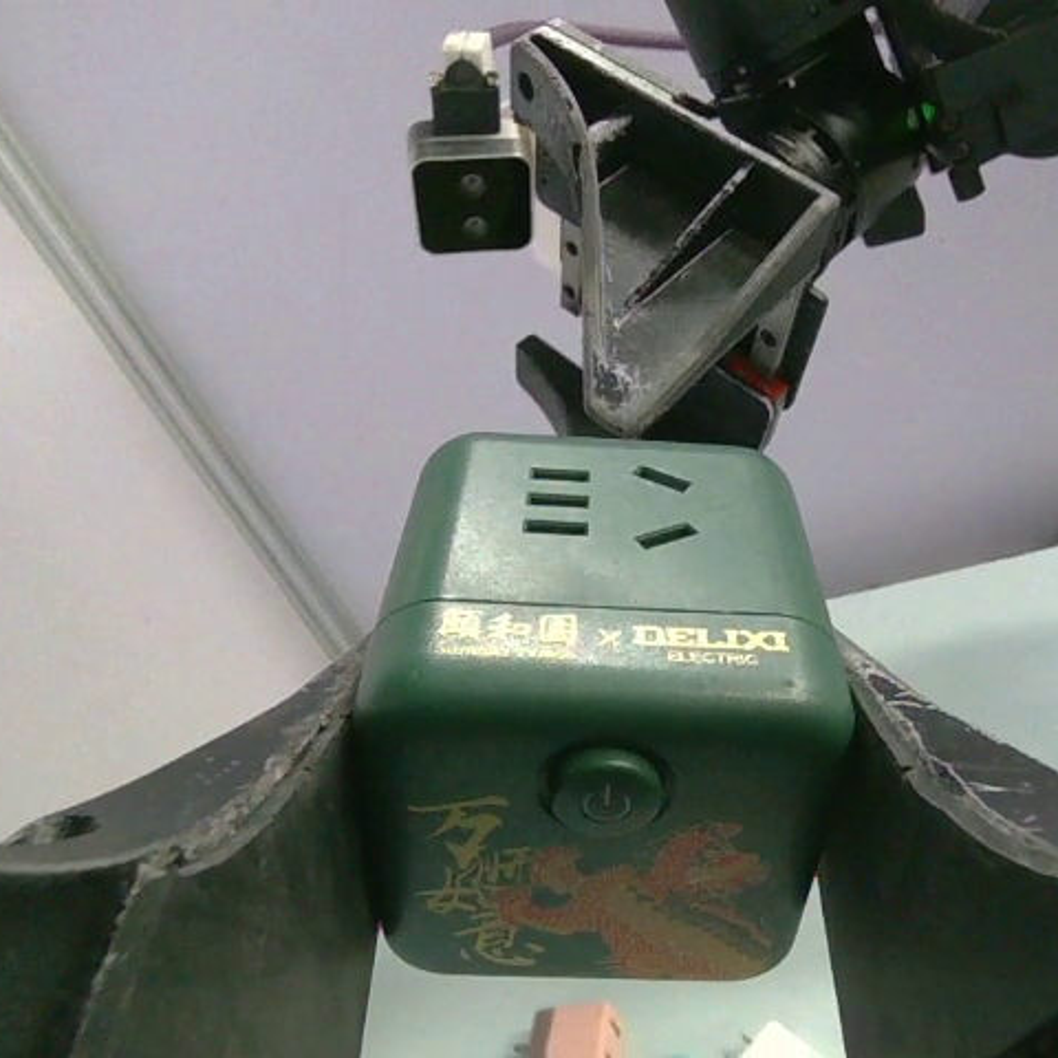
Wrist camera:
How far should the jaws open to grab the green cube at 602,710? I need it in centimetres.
Approx. 5.3 centimetres
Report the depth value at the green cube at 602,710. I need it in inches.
Approx. 4.0 inches
